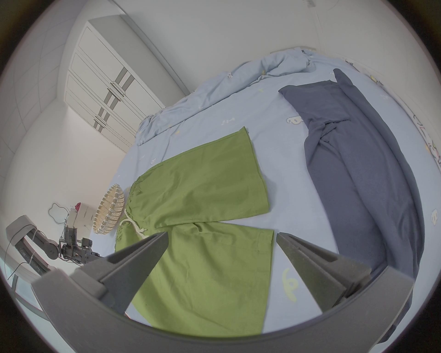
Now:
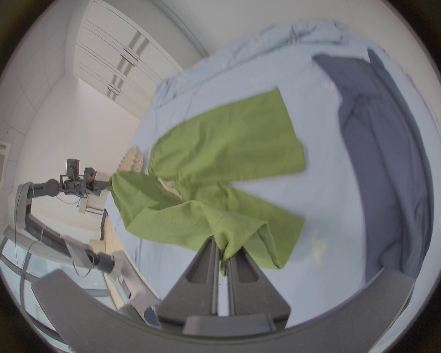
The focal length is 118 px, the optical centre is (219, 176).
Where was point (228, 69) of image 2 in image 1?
[204, 109]
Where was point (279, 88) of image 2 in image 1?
[247, 128]
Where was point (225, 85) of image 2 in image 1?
[200, 125]
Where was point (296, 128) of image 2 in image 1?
[262, 167]
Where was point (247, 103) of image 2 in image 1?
[217, 145]
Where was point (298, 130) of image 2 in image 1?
[263, 169]
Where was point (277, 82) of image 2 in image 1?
[245, 122]
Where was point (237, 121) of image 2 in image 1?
[207, 164]
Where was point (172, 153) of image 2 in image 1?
[149, 195]
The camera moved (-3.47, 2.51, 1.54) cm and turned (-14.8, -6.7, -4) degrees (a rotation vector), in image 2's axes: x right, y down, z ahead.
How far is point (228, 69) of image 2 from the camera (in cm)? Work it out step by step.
Match in image 1: (204, 109)
Lens distortion: too large to triangulate
Estimated depth: about 45.6 cm
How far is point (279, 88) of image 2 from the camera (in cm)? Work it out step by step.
Match in image 1: (247, 128)
Lens distortion: too large to triangulate
Estimated depth: about 25.4 cm
